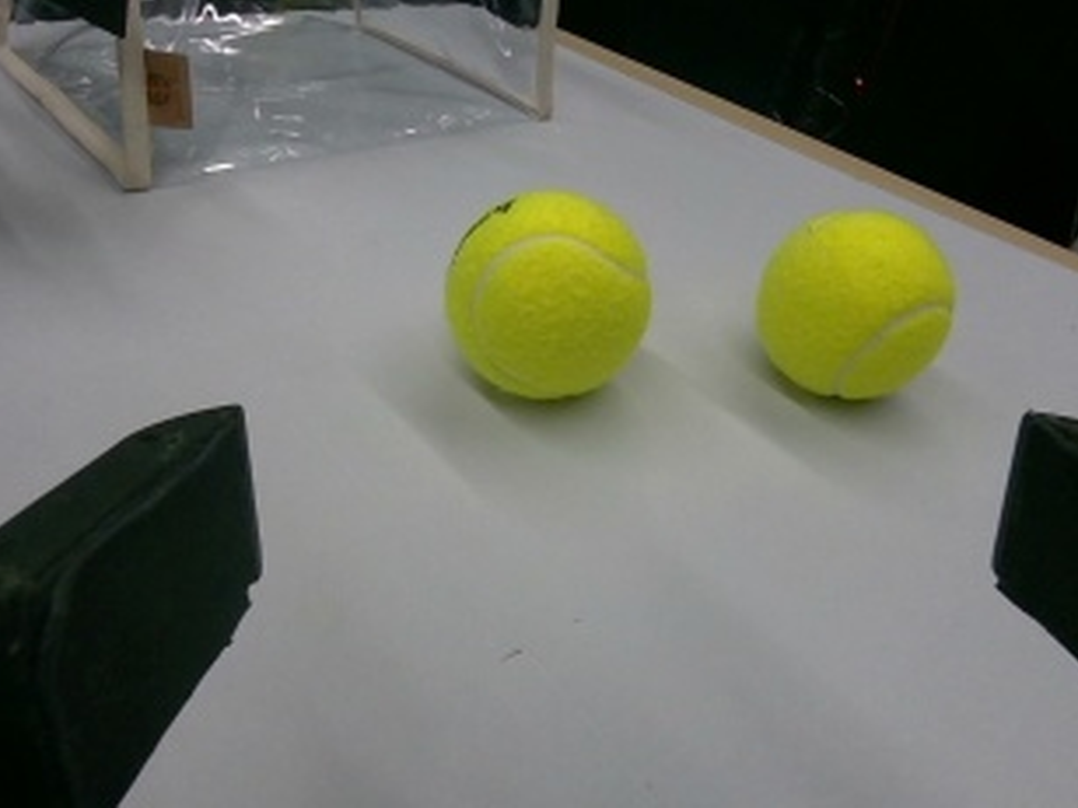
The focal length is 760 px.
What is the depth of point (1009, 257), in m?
0.41
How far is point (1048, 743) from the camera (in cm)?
18.5
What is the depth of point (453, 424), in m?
0.24
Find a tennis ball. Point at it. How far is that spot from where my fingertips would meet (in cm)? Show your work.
Where the fingertips would meet: at (619, 431), depth ≈ 11.2 cm
Tennis ball: at (547, 274), depth ≈ 21.6 cm
Ahead = object depth − fingertip depth = 21.6 − 11.2 = 10.4 cm
Right of the fingertips ≈ -1.2 cm
Down from the fingertips ≈ -3.8 cm
Straight-line distance = √(ahead² + right² + down²) = √(10.4² + (-1.2)² + (-3.8)²) = 11.1 cm
